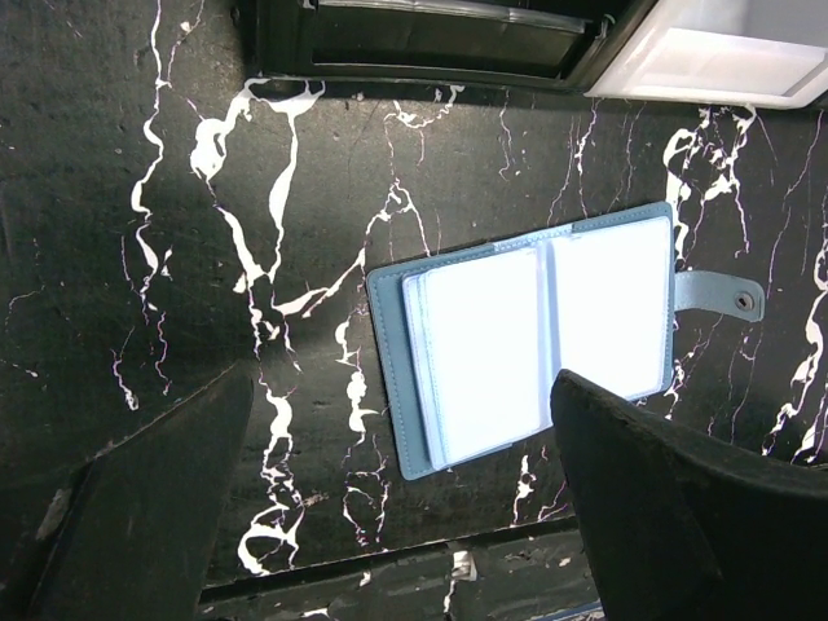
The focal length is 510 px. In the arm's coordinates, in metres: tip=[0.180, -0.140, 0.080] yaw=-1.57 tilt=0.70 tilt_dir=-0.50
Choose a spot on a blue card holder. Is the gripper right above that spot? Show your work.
Blue card holder: pixel (397, 287)
Where the gripper would land: (341, 319)
Gap right in the image: about 0.023 m
Gap up in the image: about 0.012 m
Image right, in the arm's axes = (cos(yaw), sin(yaw)) = (cos(-1.57), sin(-1.57)) = (0.001, -1.000)
Image up, in the arm's axes = (-sin(yaw), cos(yaw)) = (1.000, 0.001)
Move = gap right * image right + gap up * image up = 0.023 * (0.001, -1.000) + 0.012 * (1.000, 0.001) = (0.012, -0.023) m
Target = tip + move = (0.180, -0.140) + (0.012, -0.023) = (0.192, -0.163) m
Distance to move = sqrt(0.012^2 + (-0.023)^2) = 0.026 m
Lined up (within 0.02 m)? 0.026 >= 0.02, so no
